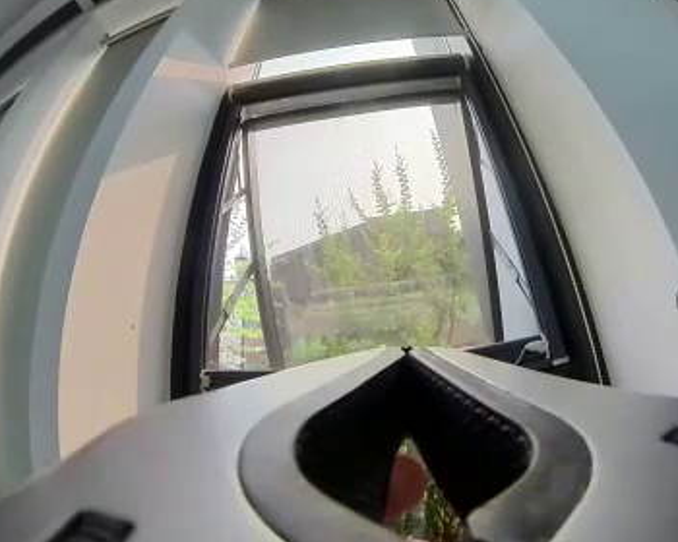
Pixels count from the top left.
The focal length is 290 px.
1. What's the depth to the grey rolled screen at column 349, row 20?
71.0 cm
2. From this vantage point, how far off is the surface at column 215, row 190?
67.3 cm
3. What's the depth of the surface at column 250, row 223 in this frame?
85.2 cm
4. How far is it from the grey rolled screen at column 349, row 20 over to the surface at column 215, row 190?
65.9 cm
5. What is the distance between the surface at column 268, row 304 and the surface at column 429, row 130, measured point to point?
69.7 cm
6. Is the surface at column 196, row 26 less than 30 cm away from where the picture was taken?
no
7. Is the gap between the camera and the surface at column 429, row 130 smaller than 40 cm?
no
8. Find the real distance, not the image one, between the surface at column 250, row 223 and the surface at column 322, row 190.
22.7 cm
